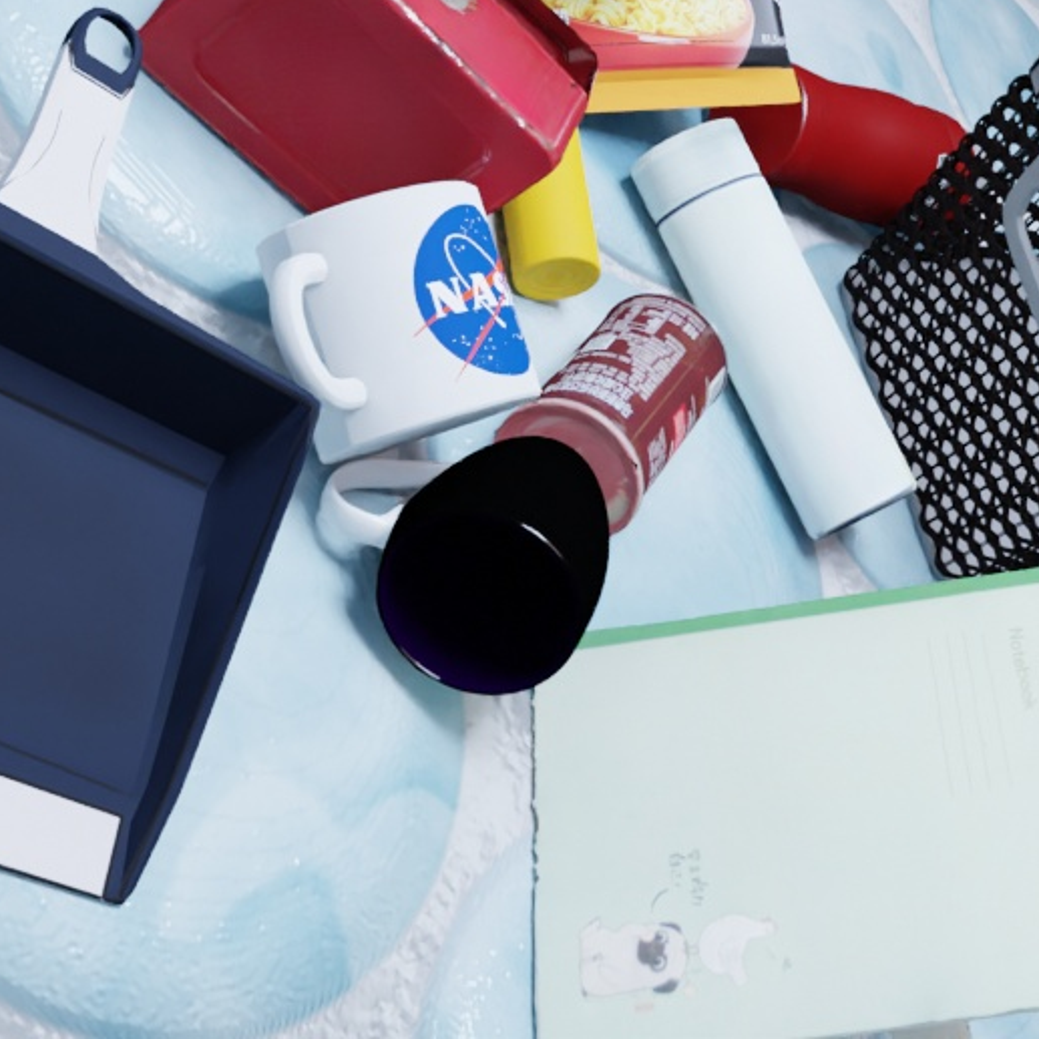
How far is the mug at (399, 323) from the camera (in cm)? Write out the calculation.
Edges: (352, 200), (431, 435)
Actual size across the line of sight ≈ 9.8 cm
Apparent size = √((431 − 352)² + (435 − 200)²) = 248 px
Focal length ≈ 1840 px
Depth = focal length × actual size / apparent size = 1840 × 9.8 / 248 = 72.7 cm
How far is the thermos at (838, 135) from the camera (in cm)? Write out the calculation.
Edges: (713, 109), (923, 186)
Actual size across the line of sight ≈ 14.1 cm
Apparent size = √((923 − 713)² + (186 − 109)²) = 224 px
Depth = focal length × actual size / apparent size = 1840 × 14.1 / 224 = 115.8 cm
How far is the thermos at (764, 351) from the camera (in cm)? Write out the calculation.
Edges: (676, 134), (867, 516)
Actual size across the line of sight ≈ 23.3 cm
Apparent size = √((867 − 676)² + (516 − 134)²) = 427 px
Depth = focal length × actual size / apparent size = 1840 × 23.3 / 427 = 100.4 cm
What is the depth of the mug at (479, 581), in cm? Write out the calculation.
Edges: (502, 439), (502, 695)
Actual size across the line of sight ≈ 10.5 cm
Apparent size = 695 − 439 = 256 px
Depth = focal length × actual size / apparent size = 1840 × 10.5 / 256 = 75.5 cm
